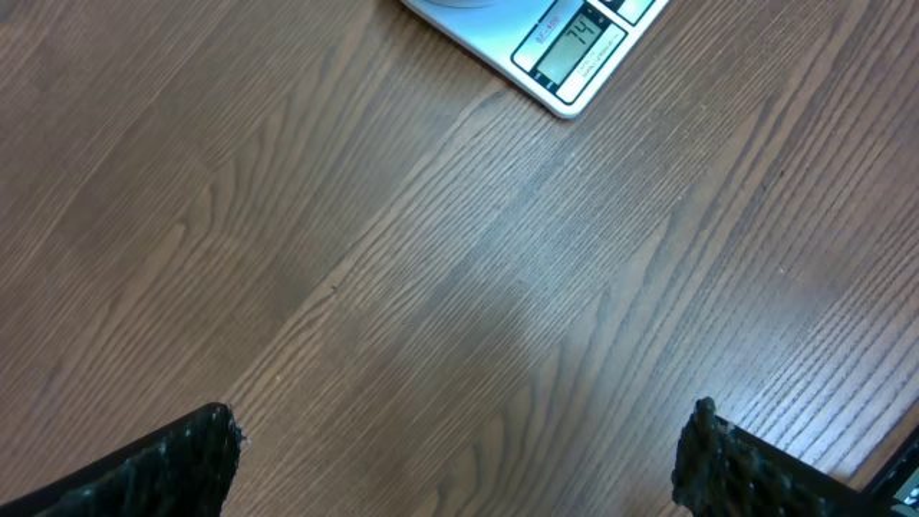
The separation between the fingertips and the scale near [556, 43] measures 306 millimeters.
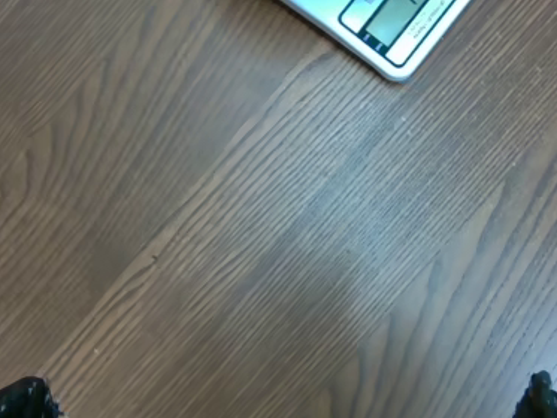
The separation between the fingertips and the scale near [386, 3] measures 307 millimeters.
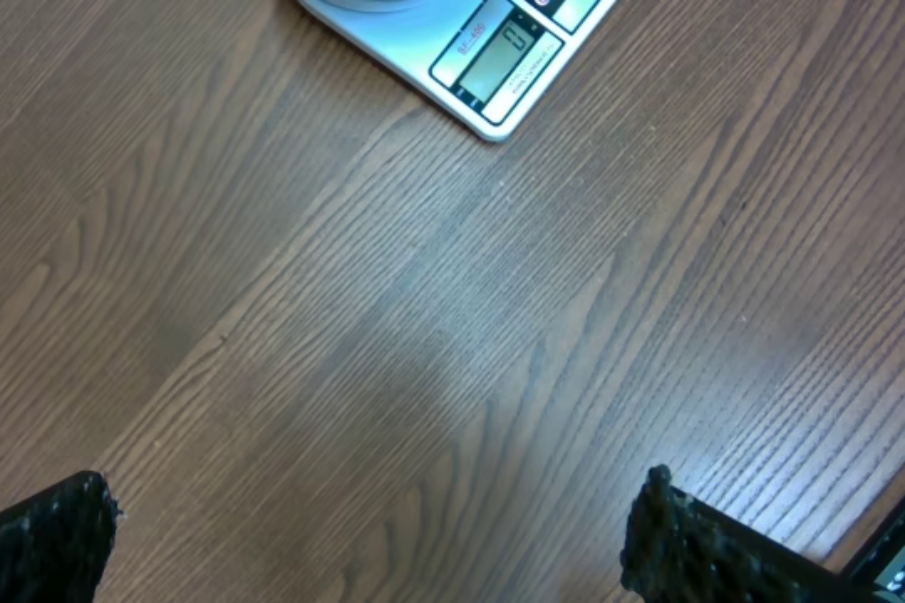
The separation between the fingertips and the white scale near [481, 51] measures 306 millimeters.
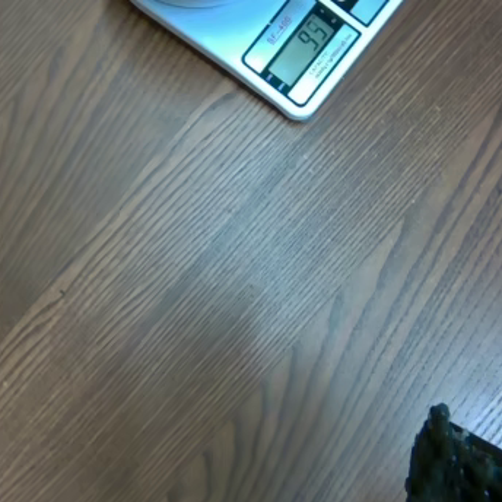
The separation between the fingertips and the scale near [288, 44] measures 307 millimeters.
